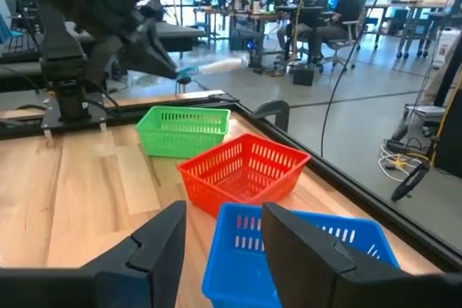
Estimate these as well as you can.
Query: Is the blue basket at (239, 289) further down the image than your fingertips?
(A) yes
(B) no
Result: A
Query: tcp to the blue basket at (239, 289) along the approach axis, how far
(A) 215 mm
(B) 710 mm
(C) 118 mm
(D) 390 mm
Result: C
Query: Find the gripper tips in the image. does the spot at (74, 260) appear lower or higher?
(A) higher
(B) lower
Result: B
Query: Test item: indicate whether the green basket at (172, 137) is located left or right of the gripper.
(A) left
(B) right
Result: A
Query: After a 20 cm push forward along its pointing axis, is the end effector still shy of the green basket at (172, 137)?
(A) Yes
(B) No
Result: A
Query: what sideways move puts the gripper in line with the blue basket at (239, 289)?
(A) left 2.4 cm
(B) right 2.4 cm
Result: B
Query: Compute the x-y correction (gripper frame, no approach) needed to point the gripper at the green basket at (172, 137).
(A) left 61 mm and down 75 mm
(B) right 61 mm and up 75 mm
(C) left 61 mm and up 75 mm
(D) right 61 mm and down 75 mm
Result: A
